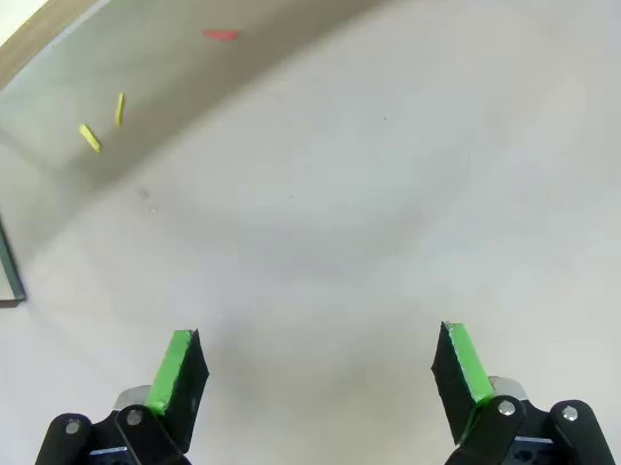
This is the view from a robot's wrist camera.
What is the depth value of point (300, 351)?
Depth: 234 millimetres.

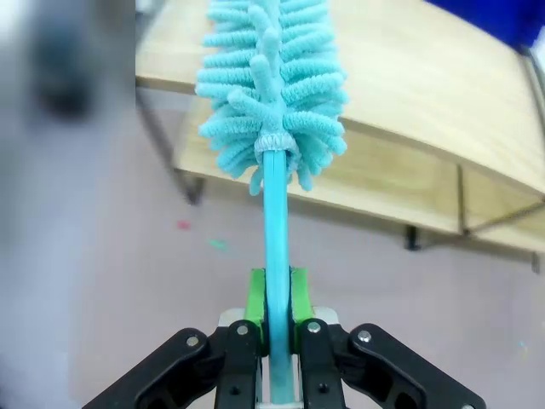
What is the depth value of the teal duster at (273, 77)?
Depth: 123 millimetres.

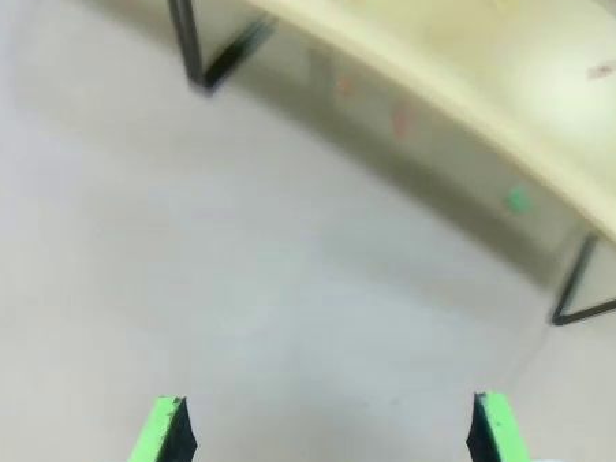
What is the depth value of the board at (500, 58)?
Depth: 296 millimetres.

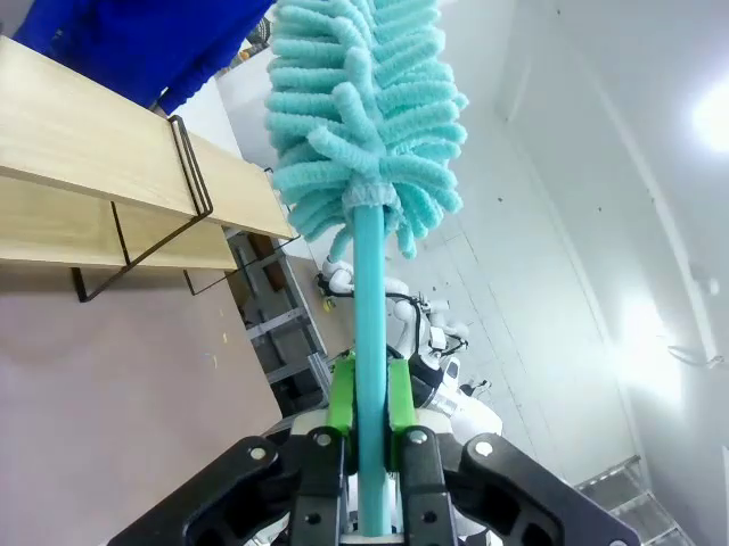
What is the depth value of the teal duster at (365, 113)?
Depth: 121 millimetres.

